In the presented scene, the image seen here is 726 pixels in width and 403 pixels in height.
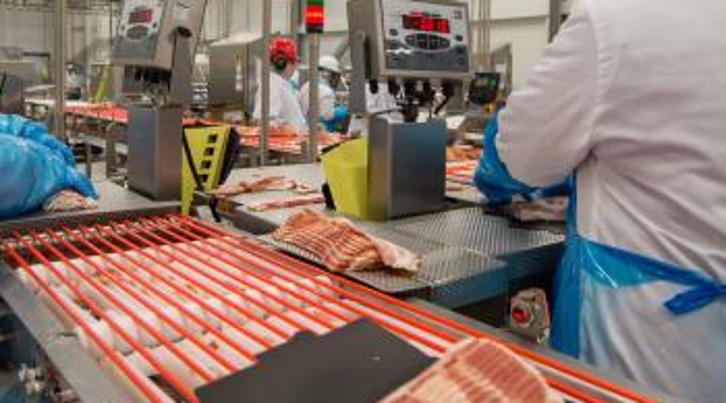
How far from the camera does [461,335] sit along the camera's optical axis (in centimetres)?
103

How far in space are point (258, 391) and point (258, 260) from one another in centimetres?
61

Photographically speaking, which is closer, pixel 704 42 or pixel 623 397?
pixel 623 397

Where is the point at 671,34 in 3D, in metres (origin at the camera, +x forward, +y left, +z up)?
(1.25, -0.54, 0.29)

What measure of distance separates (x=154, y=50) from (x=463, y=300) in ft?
3.54

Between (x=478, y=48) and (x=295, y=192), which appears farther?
(x=478, y=48)

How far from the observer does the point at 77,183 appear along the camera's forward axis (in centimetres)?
169

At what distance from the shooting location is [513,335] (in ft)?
3.60

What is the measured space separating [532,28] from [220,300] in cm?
1052

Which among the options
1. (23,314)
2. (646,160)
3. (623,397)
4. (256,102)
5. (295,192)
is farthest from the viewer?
(256,102)

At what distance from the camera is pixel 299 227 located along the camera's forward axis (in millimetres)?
1479

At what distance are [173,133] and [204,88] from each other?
4731mm

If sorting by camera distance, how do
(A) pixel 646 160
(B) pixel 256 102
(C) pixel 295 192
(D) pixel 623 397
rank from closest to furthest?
(D) pixel 623 397
(A) pixel 646 160
(C) pixel 295 192
(B) pixel 256 102

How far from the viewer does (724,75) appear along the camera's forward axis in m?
1.25

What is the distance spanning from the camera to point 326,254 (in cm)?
132

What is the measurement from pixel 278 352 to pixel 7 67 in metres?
8.66

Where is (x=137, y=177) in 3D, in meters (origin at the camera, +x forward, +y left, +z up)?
(1.97, 0.65, 0.07)

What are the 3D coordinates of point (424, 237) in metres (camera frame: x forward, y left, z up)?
(1.67, -0.14, -0.08)

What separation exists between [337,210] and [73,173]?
2.31 ft

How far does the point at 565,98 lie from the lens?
135 centimetres

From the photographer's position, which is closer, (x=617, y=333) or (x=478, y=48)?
(x=617, y=333)

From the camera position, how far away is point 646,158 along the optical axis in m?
1.32

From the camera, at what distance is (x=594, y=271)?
4.65ft
